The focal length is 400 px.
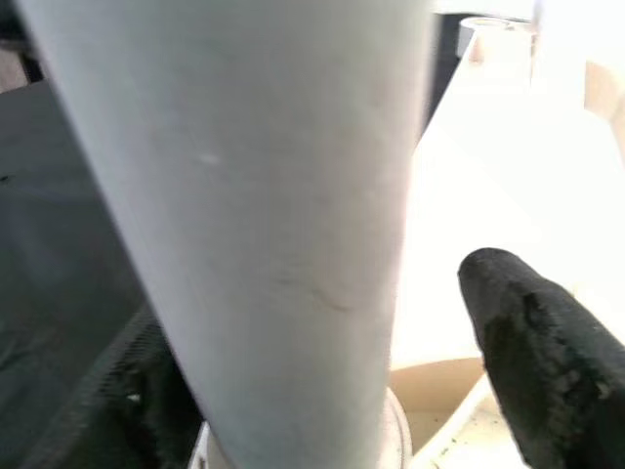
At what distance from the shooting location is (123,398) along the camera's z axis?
2.30 inches

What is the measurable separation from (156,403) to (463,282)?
0.231 ft

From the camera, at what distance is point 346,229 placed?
5.4 cm

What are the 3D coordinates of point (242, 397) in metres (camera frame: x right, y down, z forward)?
(-0.011, 0.026, 0.061)

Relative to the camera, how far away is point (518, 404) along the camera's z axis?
0.227 feet

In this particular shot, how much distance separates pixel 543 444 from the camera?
0.210 feet

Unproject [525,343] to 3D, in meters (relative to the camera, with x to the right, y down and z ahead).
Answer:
(0.037, 0.020, 0.068)

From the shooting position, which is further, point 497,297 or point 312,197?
point 497,297

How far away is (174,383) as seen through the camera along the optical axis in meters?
0.063

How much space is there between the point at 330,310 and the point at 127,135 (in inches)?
1.38

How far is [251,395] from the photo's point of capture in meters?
0.060

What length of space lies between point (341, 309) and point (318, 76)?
1.26 inches

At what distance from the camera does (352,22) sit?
42mm

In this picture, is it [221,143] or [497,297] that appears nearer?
[221,143]

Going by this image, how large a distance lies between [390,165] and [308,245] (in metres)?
0.015

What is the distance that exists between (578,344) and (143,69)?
0.070 m

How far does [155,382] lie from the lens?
6.1 centimetres

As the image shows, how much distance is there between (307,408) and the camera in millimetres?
61

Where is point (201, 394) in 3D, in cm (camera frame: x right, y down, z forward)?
(-1.8, 2.7, 6.5)

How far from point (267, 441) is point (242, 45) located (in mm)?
59

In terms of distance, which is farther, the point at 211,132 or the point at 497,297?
the point at 497,297
